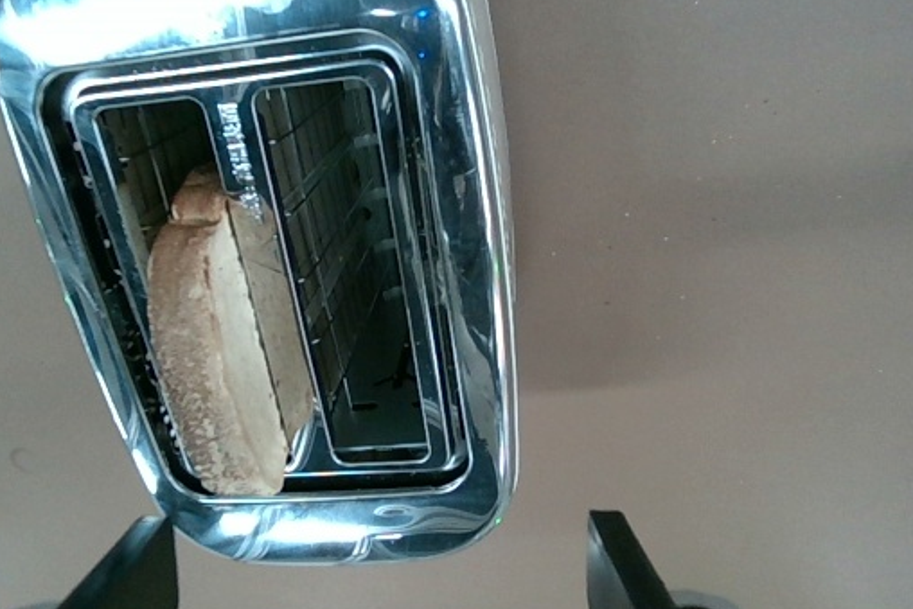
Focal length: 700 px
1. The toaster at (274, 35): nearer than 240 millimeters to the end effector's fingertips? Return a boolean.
true
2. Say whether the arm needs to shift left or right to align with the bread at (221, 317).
left
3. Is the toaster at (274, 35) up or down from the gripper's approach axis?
up
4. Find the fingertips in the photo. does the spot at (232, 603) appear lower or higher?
lower
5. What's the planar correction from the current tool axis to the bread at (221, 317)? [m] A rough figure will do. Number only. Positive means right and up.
[-0.05, 0.04]
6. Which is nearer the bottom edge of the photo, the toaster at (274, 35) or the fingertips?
the fingertips
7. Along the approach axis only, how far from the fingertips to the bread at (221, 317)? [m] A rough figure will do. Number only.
0.04
